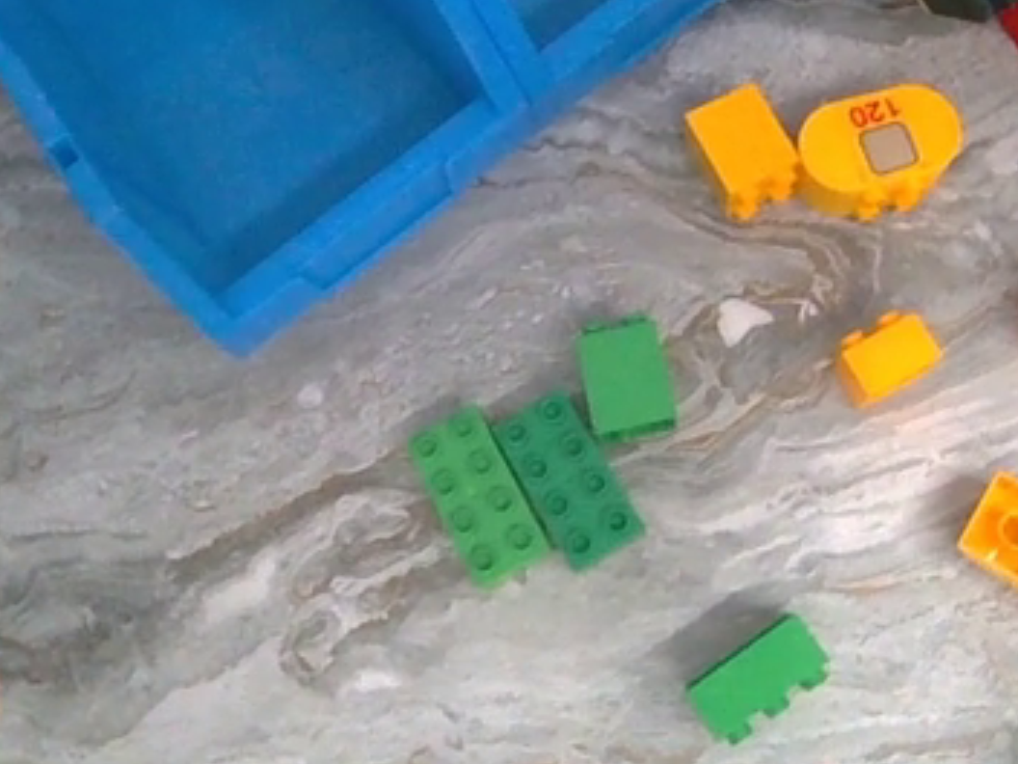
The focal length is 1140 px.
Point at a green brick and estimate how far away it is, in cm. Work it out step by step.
Location: (536, 476)
Edge pixels: (528, 407), (606, 552)
Size in the image = sqrt((606 - 528)^2 + (552 - 407)^2) = 165 px
True size: about 6.2 cm
Distance = focal length * true size / size in the image = 1140 * 6.2 / 165 = 42.8 cm
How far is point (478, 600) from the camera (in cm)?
44.2
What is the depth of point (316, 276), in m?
0.444
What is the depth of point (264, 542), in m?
0.459
